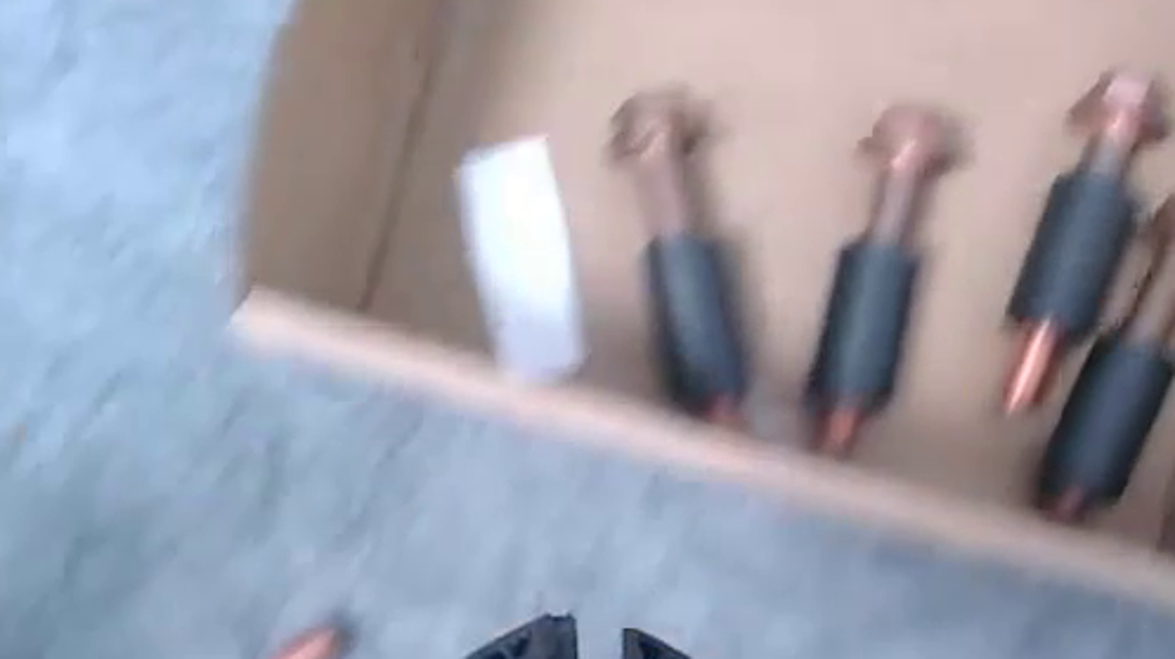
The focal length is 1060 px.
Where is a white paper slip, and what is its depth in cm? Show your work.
Pixel: (518, 253)
Opposite edges: (472, 273), (572, 253)
Size in pixels = sqrt((572 - 472)^2 + (273 - 253)^2) = 102 px
Physical size ≈ 2.2 cm
Depth = focal length * physical size / size in pixels = 1060 * 2.2 / 102 = 22.9 cm
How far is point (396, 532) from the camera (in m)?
0.230
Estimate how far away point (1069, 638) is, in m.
0.238
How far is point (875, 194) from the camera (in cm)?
23.5
